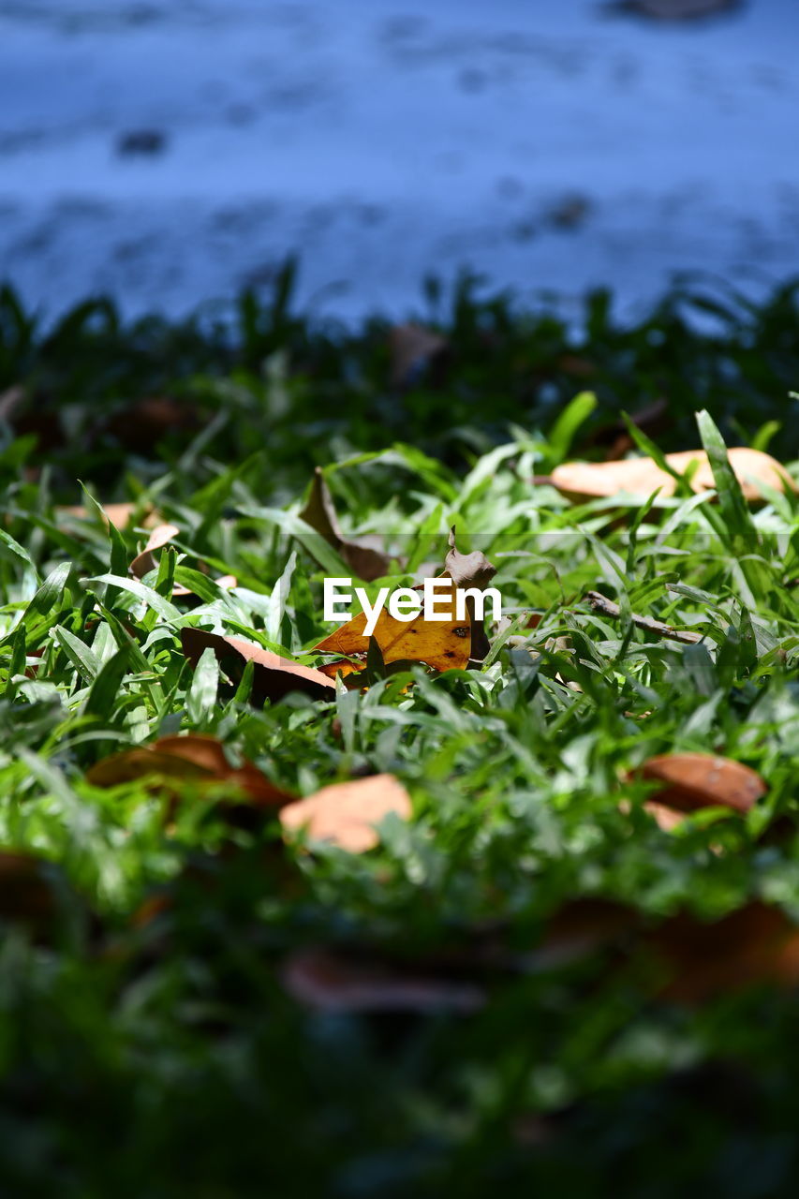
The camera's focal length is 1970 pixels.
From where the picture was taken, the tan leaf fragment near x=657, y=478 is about 88.1 cm away.
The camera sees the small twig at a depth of 73.3 cm.
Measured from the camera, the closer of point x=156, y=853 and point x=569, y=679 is point x=156, y=853.
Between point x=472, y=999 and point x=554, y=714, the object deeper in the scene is point x=554, y=714.
